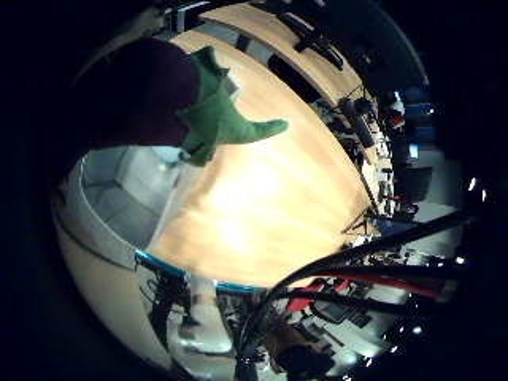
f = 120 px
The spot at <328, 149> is 0 millimetres above the table.
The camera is 340 millimetres above the table.
